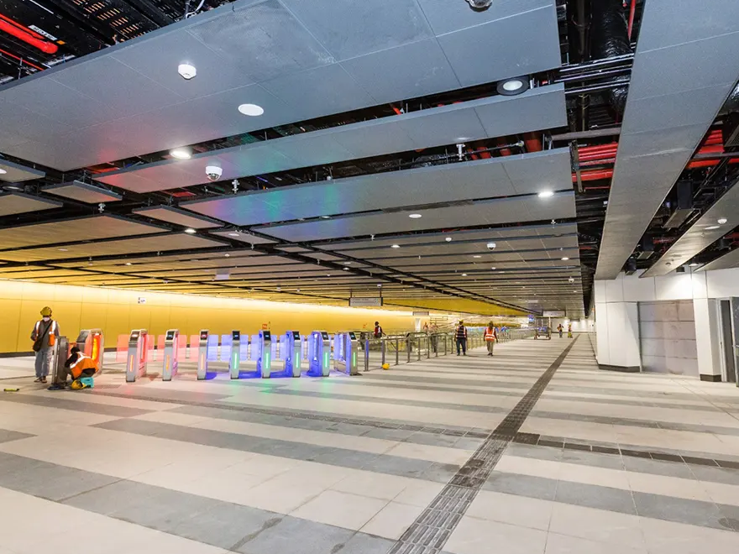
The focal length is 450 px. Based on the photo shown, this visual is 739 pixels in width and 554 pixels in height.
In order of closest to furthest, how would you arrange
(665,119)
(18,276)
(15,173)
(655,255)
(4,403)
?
(665,119) < (15,173) < (4,403) < (655,255) < (18,276)

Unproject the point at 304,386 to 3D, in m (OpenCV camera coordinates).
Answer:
(-1.68, 2.80, 11.45)

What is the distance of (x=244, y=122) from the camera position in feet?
15.9

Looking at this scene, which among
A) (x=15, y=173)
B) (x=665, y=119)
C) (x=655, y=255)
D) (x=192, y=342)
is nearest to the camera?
(x=665, y=119)

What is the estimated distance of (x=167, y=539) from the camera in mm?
3205

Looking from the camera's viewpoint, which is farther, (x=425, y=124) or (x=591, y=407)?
(x=591, y=407)

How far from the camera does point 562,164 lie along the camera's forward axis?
6.05 m

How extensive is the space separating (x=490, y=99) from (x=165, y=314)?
28.7 meters

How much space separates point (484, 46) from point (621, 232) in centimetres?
694

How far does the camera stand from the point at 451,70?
12.5ft

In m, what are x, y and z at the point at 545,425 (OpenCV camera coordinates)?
(2.77, 2.34, 7.13)

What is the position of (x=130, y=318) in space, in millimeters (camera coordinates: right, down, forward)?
(-14414, 2486, 26698)

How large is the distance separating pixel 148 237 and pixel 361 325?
40054 millimetres

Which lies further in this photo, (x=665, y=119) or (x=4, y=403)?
(x=4, y=403)

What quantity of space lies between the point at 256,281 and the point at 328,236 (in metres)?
11.8

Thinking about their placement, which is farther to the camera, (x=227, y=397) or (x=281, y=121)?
(x=227, y=397)

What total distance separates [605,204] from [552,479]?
580cm

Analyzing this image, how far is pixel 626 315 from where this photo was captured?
53.5 ft

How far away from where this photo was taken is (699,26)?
297cm

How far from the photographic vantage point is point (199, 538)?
10.6ft

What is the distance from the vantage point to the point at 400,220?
943cm

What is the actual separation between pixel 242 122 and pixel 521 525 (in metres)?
4.65

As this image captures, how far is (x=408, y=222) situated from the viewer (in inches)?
376
